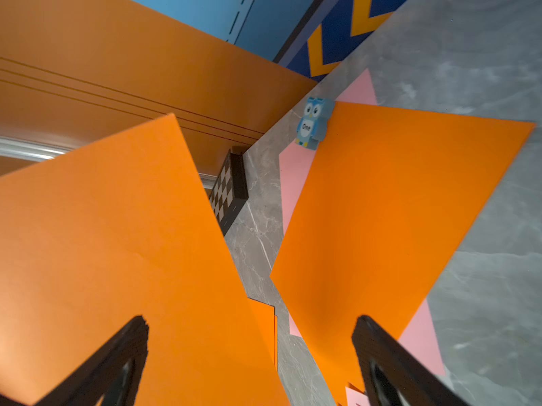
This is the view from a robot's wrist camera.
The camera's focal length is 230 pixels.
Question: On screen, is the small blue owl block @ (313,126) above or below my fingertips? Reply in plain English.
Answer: The small blue owl block @ (313,126) appears above the fingertips in the photo.

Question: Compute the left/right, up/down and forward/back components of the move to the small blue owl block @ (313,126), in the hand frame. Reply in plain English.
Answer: In the tool frame, the small blue owl block @ (313,126) is offset from the fingertips by 90 mm right, 26 mm up and 286 mm forward.

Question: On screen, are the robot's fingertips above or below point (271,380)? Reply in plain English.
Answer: In the photo, the robot's fingertips are above point (271,380).

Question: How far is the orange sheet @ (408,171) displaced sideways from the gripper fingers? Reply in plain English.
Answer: Centering the tool tip on the orange sheet @ (408,171) calls for a sideways translation of 151 mm right.

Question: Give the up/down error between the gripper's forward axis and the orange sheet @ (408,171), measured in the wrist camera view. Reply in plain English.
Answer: In gripper coordinates, the vertical delta from the gripper's pointing axis to the orange sheet @ (408,171) is 11 mm up.

